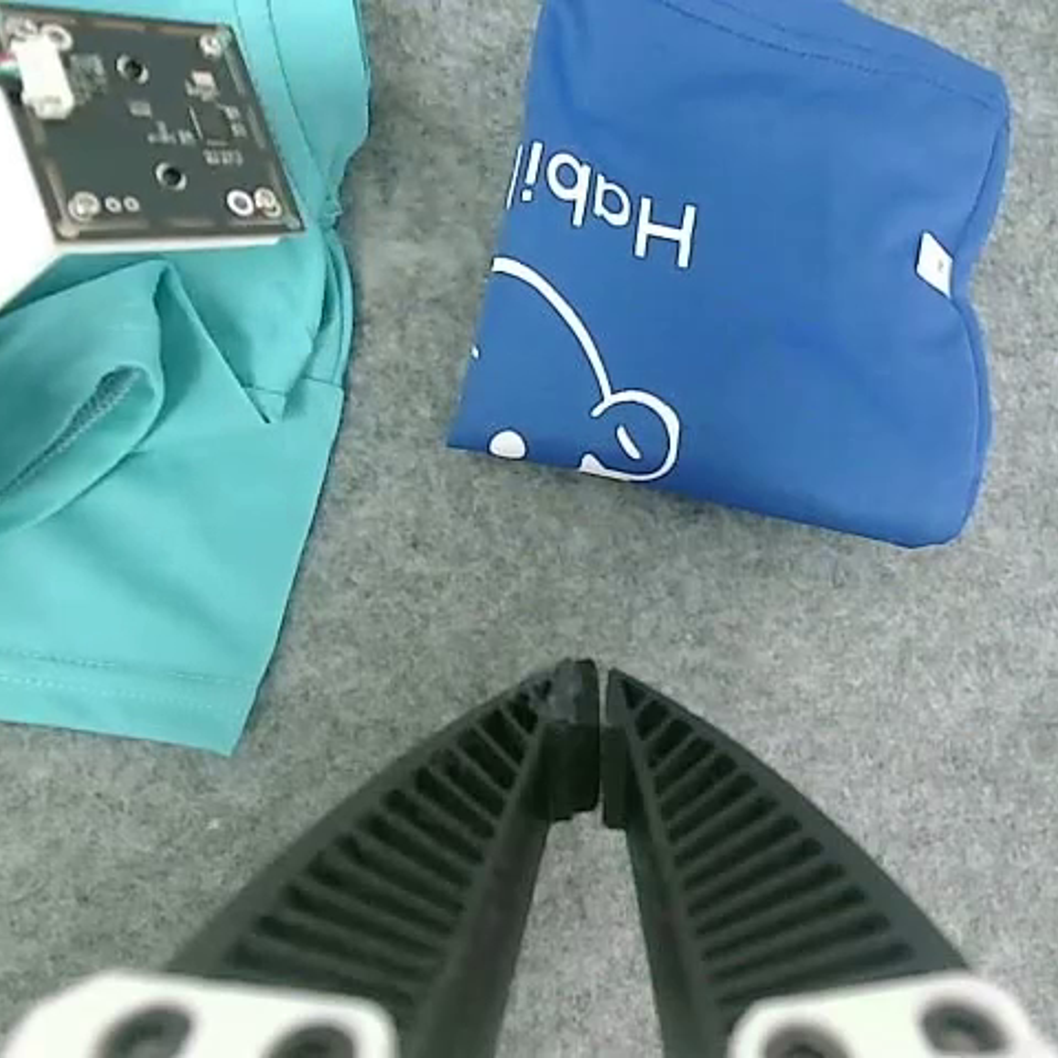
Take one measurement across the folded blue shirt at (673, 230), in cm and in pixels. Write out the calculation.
Actual size: about 14.3 cm
Opposite edges: (507, 195), (969, 294)
Apparent size = sqrt((969 - 507)^2 + (294 - 195)^2) = 472 px
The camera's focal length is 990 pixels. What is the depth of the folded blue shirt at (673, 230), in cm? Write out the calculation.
Distance from the camera = focal length * actual size / apparent size = 990 * 14.3 / 472 = 30.0 cm
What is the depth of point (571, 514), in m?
0.292
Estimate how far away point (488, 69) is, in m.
0.301
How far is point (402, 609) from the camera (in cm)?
27.4
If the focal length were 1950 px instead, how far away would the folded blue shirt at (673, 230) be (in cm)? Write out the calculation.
Distance from the camera = focal length * actual size / apparent size = 1950 * 14.3 / 472 = 59.1 cm
